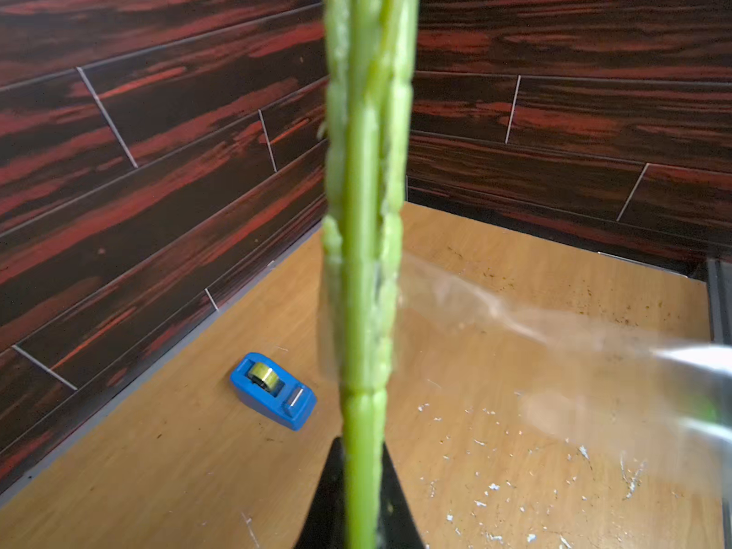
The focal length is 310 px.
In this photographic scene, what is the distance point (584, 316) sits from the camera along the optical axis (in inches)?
19.89

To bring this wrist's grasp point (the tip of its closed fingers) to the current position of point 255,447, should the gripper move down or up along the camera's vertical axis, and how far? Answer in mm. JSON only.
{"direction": "down", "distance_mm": 164}

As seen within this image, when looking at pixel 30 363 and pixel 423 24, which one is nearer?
pixel 30 363

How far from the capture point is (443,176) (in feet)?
2.366

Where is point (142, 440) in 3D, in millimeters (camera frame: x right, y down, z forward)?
(-315, 218, 414)

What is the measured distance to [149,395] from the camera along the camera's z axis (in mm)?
457

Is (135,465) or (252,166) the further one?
(252,166)

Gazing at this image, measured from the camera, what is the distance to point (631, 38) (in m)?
0.442

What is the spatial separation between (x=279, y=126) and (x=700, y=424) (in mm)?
730

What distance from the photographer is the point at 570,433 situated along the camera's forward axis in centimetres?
38.9

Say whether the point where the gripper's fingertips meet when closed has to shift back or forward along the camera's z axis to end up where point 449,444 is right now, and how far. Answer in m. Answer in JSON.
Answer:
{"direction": "forward", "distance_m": 0.294}

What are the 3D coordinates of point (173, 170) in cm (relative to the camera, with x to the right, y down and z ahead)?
(-27.9, -14.1, 43.3)

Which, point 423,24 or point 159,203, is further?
point 423,24

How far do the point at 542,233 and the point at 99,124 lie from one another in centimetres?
76.5

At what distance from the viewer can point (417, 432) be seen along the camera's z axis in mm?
401

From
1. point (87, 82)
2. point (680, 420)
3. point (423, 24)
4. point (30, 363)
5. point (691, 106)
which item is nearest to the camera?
point (87, 82)

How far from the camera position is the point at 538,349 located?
1.543ft

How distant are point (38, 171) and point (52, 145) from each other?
0.030m

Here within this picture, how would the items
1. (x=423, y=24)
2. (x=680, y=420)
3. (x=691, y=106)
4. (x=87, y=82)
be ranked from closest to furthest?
(x=87, y=82) → (x=680, y=420) → (x=691, y=106) → (x=423, y=24)

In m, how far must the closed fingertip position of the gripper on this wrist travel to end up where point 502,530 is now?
0.342

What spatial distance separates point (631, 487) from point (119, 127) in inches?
27.90

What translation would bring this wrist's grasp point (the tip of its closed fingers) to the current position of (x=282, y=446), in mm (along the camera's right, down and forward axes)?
(-107, 161, 303)

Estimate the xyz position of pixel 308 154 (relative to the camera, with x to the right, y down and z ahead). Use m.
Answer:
(-0.123, -0.239, 0.652)

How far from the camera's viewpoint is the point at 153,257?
44.9 centimetres

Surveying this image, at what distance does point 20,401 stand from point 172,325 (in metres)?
0.192

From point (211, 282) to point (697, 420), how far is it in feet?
2.370

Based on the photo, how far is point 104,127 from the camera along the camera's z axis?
354 millimetres
